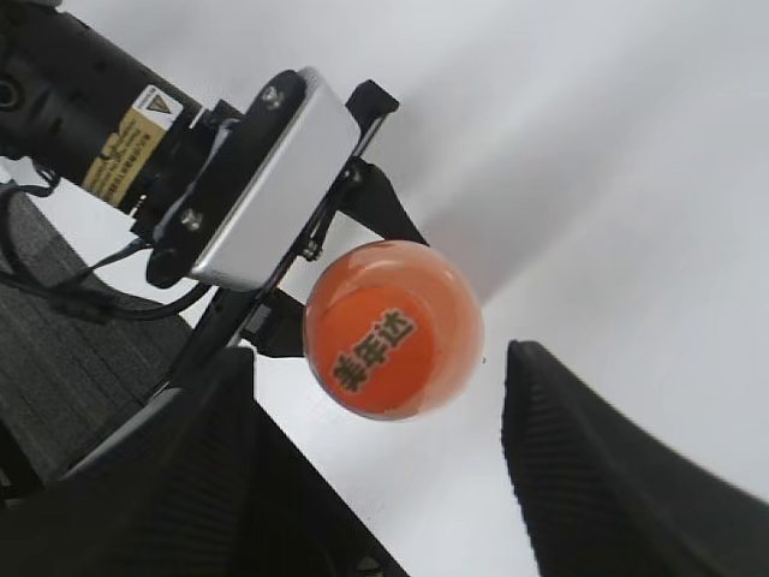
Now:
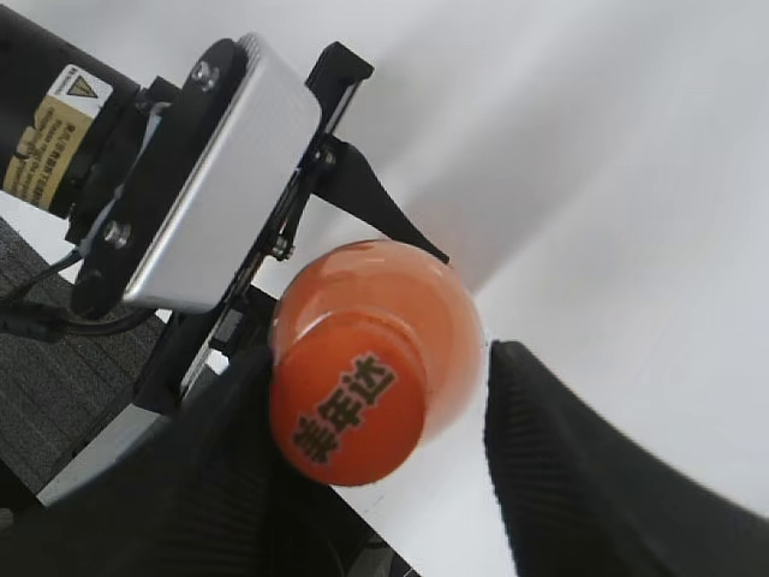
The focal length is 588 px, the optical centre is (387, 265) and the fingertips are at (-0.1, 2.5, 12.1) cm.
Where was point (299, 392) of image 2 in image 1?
[339, 336]
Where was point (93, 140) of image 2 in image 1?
[163, 148]
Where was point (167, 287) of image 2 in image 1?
[228, 264]
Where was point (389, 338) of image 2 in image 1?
[411, 301]
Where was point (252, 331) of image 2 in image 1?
[279, 325]
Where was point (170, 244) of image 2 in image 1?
[234, 229]
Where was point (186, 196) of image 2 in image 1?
[251, 191]
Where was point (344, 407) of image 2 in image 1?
[373, 348]
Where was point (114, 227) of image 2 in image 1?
[190, 214]
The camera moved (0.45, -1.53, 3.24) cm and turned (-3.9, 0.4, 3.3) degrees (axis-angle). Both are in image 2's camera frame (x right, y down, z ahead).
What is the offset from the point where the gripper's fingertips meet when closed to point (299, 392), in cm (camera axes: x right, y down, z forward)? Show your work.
In image 1: (339, 336)
Lens distortion: small
Without the rotation = (339, 336) rotated by (3.9, -0.4, -3.3) degrees = (338, 298)
Shift in y = 298 − 392 = -94 px
Pixels from centre = 298 − 265 = 33 px
Depth = (focal length × move down − pixels from centre × move ahead) ÷ shift = (588 × (-1.53) − 33 × 3.24) ÷ (-94) = (-899.64 − 106.92) ÷ (-94) = -1006.56 ÷ (-94) = 10.7 cm
Right of the camera = (x − centre x) × depth ÷ focal length = (299 − 387) × 10.7 ÷ 588 = -1.6 cm
Down from the camera = (y − centre y) × depth ÷ focal length = (392 − 265) × 10.7 ÷ 588 = 2.3 cm
Offset = (right, down, depth) − fingertips = (-1.6, 2.3, 10.7) − (-0.1, 2.5, 12.1) = (-1.5, -0.2, -1.4) cm
Would the fingertips close on that exact spot? yes
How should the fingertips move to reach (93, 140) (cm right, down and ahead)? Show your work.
In image 1: (163, 148)
Lens distortion: small
Without the rotation = (163, 148) rotated by (3.9, -0.4, -3.3) degrees = (147, 119)
Shift in x = 147 − 93 = 54 px
Pixels from centre = 147 − 387 = -240 px
Depth = (focal length × move right − pixels from centre × move ahead) ÷ shift = (588 × 0.45 − (-240) × 3.24) ÷ 54 = (264.6 − (-777.6)) ÷ 54 = 1042.2 ÷ 54 = 19.3 cm
Right of the camera = (x − centre x) × depth ÷ focal length = (93 − 387) × 19.3 ÷ 588 = -9.7 cm
Down from the camera = (y − centre y) × depth ÷ focal length = (140 − 265) × 19.3 ÷ 588 = -4.1 cm
Offset = (right, down, depth) − fingertips = (-9.7, -4.1, 19.3) − (-0.1, 2.5, 12.1) = (-9.6, -6.6, 7.2) cm
Would the fingertips close on that exact spot? no
